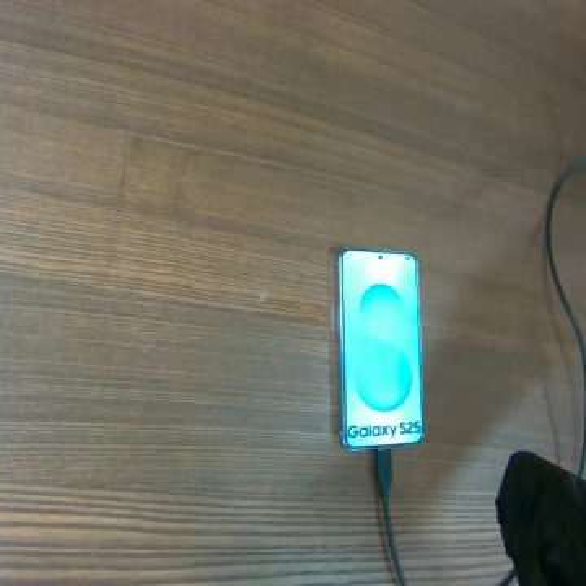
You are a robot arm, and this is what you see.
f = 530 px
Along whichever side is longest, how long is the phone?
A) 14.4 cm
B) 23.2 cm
A)
